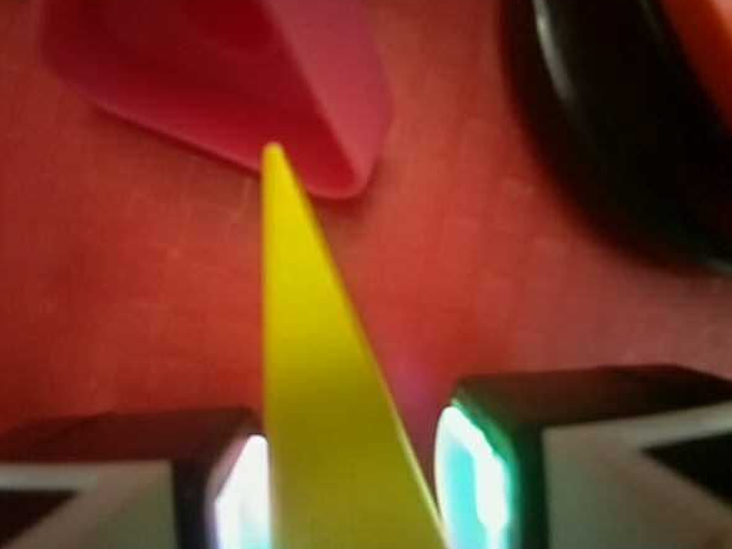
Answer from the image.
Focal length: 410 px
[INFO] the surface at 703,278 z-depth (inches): 3
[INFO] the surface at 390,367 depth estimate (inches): 3
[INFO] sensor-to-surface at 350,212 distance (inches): 3
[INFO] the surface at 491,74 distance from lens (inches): 3
